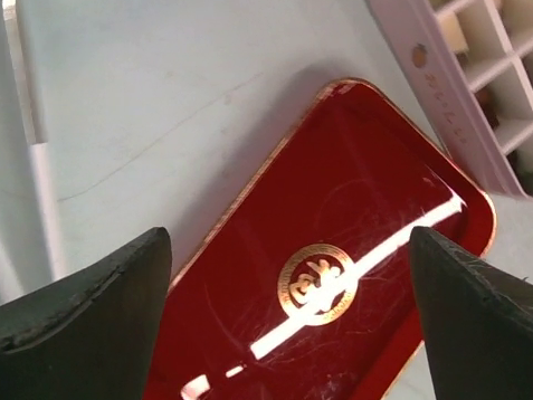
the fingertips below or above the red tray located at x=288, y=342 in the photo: Above.
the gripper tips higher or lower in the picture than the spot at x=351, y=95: Lower.
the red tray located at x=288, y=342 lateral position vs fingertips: Left by 0.3 centimetres.
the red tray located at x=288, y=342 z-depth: 32.1 centimetres.
